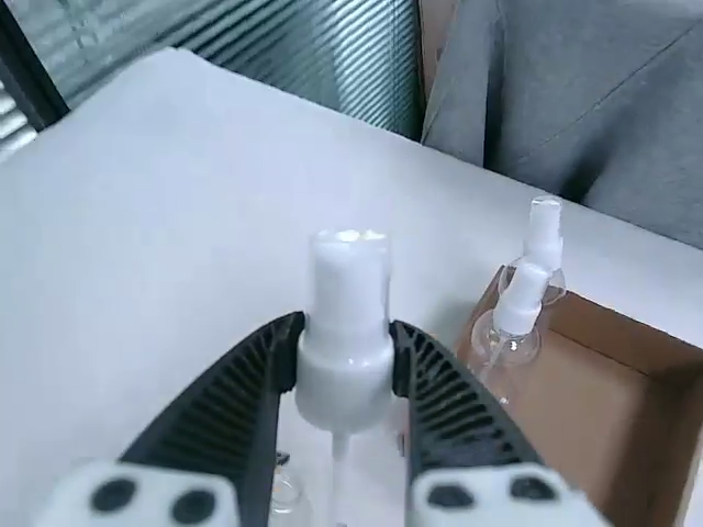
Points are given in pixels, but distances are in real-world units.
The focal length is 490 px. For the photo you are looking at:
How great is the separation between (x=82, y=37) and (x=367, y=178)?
0.466 metres

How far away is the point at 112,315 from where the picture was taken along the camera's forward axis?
1.564ft

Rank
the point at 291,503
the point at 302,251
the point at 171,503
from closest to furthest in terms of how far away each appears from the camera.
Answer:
the point at 171,503 → the point at 291,503 → the point at 302,251

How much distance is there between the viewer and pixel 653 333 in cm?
39.8

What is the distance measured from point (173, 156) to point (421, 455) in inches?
23.61

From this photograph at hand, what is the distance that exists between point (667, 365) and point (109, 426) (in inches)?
18.24

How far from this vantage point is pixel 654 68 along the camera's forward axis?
422 mm

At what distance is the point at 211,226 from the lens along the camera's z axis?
541 mm

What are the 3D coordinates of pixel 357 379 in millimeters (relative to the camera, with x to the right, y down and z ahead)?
(-1, 30, 127)

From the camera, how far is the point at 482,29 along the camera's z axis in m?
0.486

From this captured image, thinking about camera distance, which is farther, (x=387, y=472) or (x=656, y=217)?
(x=656, y=217)

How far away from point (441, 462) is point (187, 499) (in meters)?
0.041

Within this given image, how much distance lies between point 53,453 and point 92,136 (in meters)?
0.409

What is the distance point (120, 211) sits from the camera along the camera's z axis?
1.831 ft

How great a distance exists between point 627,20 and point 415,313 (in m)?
0.308

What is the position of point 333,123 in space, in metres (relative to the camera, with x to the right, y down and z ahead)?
(-0.036, -0.187, 0.658)

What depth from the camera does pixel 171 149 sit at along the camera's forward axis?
24.36 inches

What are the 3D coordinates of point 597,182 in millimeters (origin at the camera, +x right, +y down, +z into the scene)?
(261, -90, 548)

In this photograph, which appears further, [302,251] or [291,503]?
[302,251]

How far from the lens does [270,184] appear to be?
0.584 metres

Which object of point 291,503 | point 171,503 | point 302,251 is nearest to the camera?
point 171,503

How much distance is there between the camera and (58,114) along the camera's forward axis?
2.177 feet

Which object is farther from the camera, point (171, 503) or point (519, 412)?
point (519, 412)
